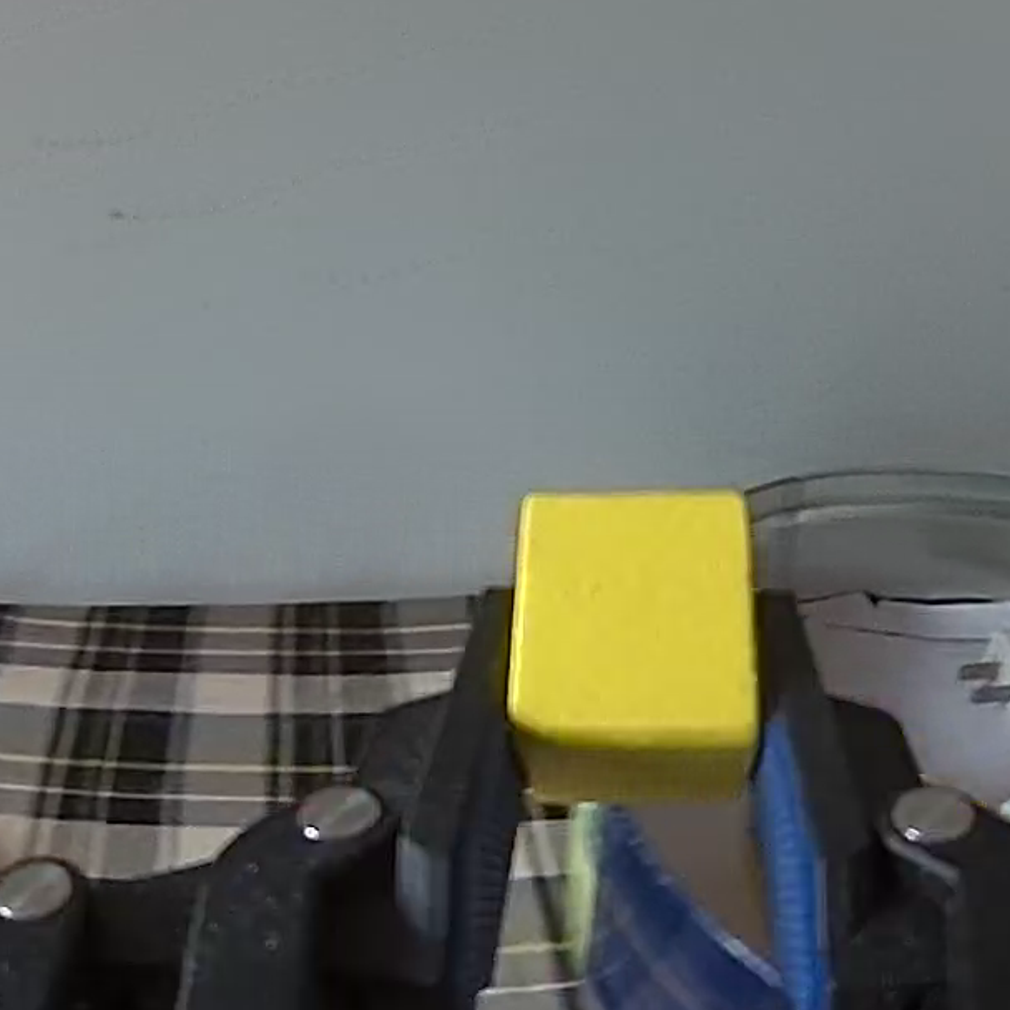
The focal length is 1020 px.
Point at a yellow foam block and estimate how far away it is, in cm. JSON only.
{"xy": [632, 645], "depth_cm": 10.1}
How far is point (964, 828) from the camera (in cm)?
7.9
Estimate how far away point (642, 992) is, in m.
0.181
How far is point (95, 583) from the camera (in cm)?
33.6
